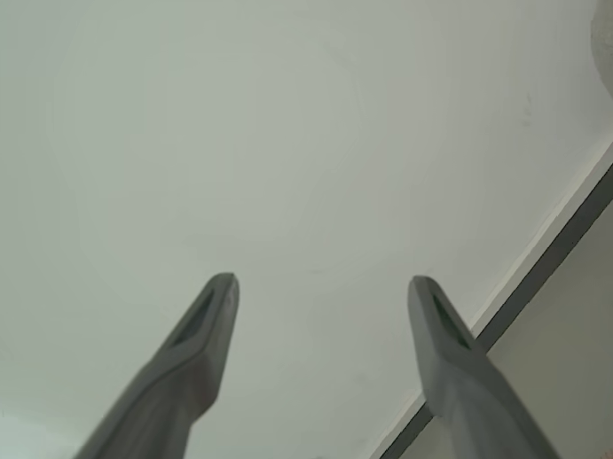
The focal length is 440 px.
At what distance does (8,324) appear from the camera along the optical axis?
2.610ft

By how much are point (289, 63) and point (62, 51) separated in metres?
0.294

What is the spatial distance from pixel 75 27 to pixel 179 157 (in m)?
0.199

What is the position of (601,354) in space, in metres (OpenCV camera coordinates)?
(0.409, 0.174, 0.561)

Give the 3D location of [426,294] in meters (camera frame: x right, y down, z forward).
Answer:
(0.027, 0.015, 0.095)

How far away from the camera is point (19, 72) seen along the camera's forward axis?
595mm

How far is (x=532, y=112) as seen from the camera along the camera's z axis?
0.591 m

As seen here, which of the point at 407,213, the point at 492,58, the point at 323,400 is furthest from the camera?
the point at 323,400

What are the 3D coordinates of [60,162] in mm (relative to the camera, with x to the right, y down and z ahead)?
(-360, -97, 651)

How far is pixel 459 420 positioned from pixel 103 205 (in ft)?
2.300

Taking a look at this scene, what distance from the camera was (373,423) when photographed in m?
0.891

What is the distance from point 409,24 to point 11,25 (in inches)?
19.83

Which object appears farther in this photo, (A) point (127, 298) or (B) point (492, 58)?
(A) point (127, 298)

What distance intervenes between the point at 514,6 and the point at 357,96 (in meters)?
0.221

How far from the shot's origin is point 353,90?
58.9 centimetres

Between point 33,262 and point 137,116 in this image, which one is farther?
point 33,262

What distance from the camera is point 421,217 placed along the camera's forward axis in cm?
66.9

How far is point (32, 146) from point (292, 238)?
1.308 feet

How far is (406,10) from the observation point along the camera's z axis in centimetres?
54.2

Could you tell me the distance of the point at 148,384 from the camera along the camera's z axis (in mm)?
75

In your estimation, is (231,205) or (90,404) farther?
(90,404)

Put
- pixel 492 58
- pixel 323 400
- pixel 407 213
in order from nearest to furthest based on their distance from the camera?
pixel 492 58, pixel 407 213, pixel 323 400

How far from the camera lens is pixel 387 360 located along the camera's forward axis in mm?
807
